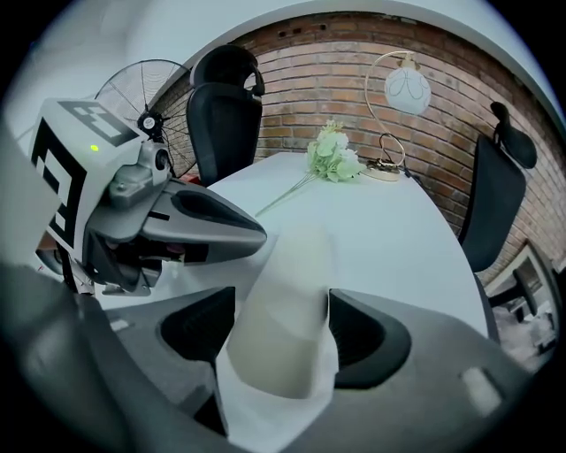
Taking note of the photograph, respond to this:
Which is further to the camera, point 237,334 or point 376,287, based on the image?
point 376,287

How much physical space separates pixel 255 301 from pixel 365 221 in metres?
0.202

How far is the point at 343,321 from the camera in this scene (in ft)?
0.257

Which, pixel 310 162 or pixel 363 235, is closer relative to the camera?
pixel 363 235

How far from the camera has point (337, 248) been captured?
6.51 inches

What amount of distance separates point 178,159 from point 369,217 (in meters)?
1.845

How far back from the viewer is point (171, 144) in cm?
115.1

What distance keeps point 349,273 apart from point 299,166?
0.386 m

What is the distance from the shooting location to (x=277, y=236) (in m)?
0.187

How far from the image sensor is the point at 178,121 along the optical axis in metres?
0.901

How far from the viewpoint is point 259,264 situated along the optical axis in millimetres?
153

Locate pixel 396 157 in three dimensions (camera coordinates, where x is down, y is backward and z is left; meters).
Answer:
(-0.295, -0.450, -0.508)

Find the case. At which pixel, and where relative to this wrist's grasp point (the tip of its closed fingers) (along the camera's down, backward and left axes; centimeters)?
[283, 309], offset (2.6, -0.6, -0.8)

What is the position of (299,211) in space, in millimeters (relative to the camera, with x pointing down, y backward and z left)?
(-24, -232, -30)

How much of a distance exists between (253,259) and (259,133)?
0.782 metres

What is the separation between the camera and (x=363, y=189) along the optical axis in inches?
11.48

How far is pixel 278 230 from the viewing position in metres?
0.197

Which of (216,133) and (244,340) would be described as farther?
(216,133)
